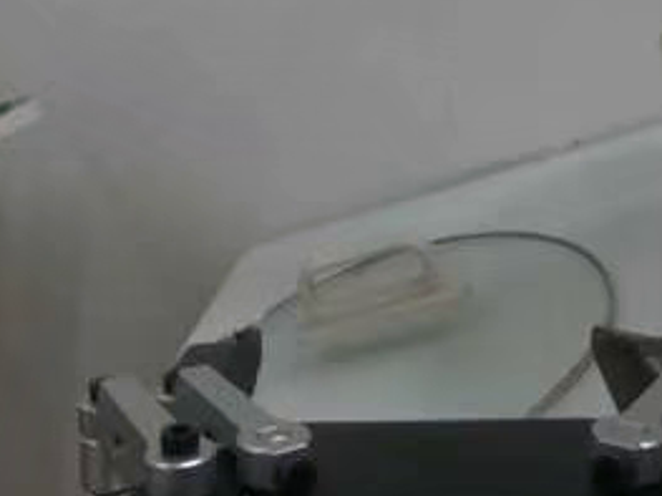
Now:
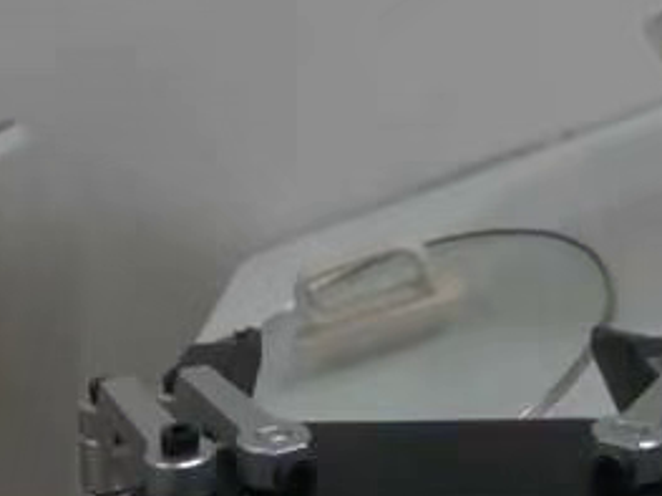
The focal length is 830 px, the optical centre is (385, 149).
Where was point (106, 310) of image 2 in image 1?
[107, 292]
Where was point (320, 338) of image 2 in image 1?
[323, 331]
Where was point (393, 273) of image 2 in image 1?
[398, 269]
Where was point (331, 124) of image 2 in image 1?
[340, 119]
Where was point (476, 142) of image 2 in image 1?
[484, 145]
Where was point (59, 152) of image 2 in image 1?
[69, 132]
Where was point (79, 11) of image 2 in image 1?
out of view
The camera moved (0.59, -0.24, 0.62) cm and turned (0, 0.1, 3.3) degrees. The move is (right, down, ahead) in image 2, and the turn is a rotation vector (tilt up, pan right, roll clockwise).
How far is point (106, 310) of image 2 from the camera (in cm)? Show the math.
Same point in image 1: (107, 292)
Lens distortion: small
Without the rotation = (107, 292) rotated by (0, -0.1, -3.3) degrees = (114, 308)
Shift in x = 114 - 106 = 8 px, too small to triangulate
Depth by eye: about 88.8 cm
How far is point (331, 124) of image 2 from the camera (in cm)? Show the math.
Same point in image 1: (340, 119)
Lens distortion: small
Without the rotation = (340, 119) rotated by (0, -0.1, -3.3) degrees = (337, 122)
Shift in x = 337 - 331 = 6 px, too small to triangulate
Depth by eye: about 79.9 cm
